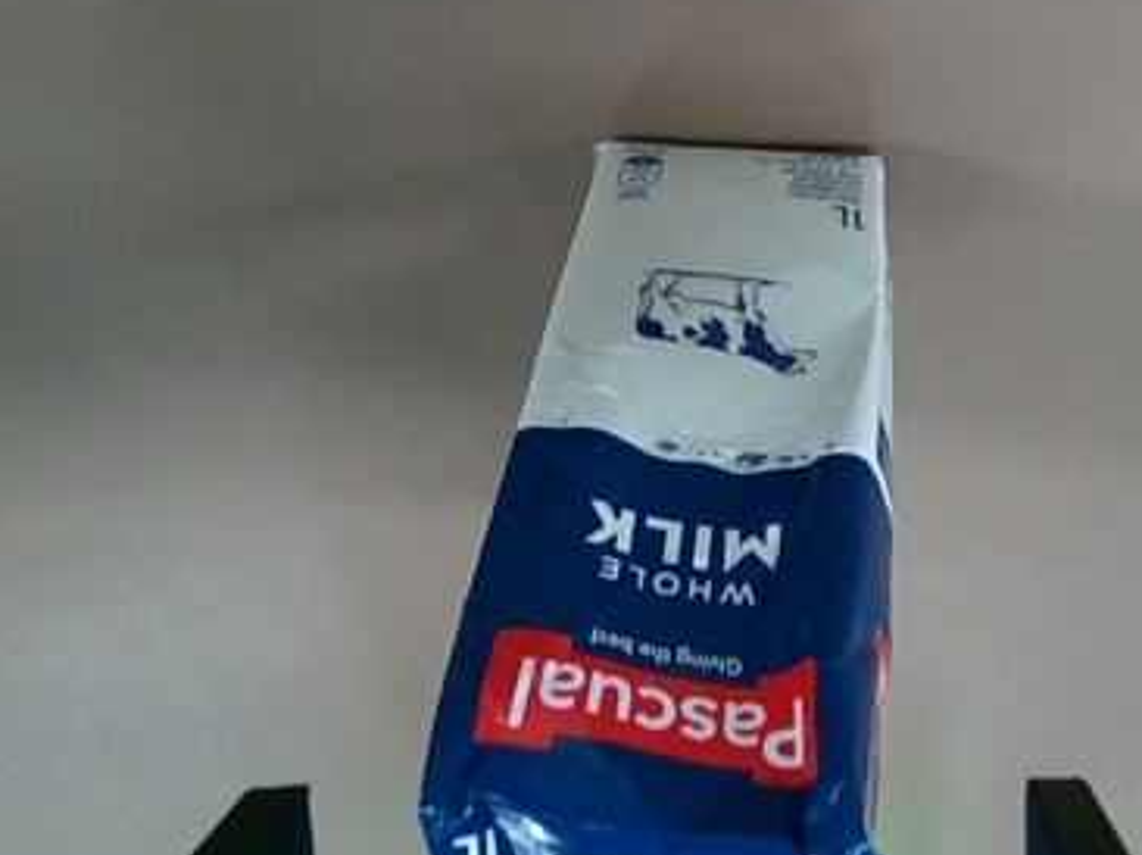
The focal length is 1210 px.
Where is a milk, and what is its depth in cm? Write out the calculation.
Location: (697, 578)
Edge pixels: (461, 618), (891, 628)
Apparent size = √((891 − 461)² + (628 − 618)²) = 430 px
True size ≈ 7.6 cm
Depth = focal length × true size ÷ apparent size = 1210 × 7.6 ÷ 430 = 21.4 cm
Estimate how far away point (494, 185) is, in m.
0.33
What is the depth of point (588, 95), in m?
0.31
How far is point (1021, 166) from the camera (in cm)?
32.0
